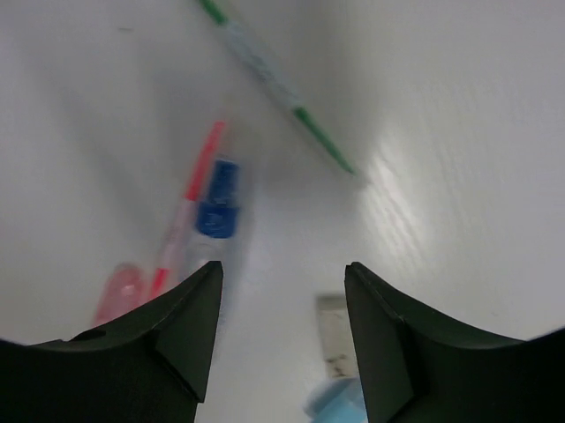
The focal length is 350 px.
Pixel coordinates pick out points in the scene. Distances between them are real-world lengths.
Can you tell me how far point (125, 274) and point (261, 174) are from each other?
110 millimetres

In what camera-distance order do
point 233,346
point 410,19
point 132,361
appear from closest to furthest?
1. point 132,361
2. point 410,19
3. point 233,346

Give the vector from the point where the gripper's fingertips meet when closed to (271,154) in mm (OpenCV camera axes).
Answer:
(-6, -53, 31)

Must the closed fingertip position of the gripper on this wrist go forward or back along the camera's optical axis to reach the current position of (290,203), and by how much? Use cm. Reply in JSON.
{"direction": "forward", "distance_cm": 4.0}

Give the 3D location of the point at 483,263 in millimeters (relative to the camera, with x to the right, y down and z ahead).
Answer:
(109, 27, 193)

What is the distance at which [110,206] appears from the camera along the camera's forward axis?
0.655 ft

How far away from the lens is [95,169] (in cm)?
19.2

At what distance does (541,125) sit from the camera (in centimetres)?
16.4

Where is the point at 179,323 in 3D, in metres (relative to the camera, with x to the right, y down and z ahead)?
(-0.028, 0.028, 0.089)

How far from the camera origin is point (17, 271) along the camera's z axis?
0.223 metres

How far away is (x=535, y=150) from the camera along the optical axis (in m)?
0.168

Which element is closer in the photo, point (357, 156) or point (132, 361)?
point (132, 361)

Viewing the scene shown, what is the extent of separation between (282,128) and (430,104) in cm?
7.2

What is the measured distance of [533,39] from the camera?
151mm

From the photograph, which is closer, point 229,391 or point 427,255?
point 427,255

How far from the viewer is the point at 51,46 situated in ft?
0.555

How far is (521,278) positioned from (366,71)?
14.5 centimetres

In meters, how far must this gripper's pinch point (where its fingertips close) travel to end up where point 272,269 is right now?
0.058

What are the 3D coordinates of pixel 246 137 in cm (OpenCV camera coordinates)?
(-2.2, -4.0, 17.8)

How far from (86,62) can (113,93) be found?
19 mm

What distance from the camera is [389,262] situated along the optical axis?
0.198 m

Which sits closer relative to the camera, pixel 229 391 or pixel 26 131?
pixel 26 131

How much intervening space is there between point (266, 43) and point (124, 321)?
13.4 cm

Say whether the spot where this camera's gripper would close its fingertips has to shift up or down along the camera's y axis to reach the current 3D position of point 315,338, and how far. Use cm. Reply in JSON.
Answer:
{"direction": "down", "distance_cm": 5.8}

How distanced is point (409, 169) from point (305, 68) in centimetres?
7.2

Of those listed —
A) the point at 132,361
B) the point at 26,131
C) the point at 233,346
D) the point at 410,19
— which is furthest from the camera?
the point at 233,346

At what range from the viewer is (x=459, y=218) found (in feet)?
0.607
